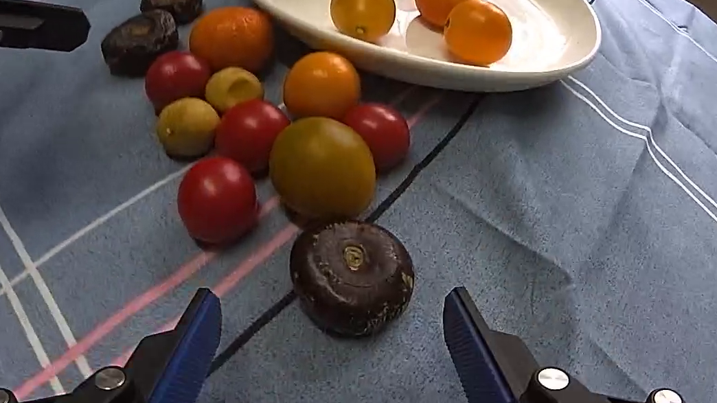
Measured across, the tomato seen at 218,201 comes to 2.8 cm.
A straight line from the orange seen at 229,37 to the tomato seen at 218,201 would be 9.2 cm long.
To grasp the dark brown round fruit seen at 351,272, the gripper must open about 4.0 cm.
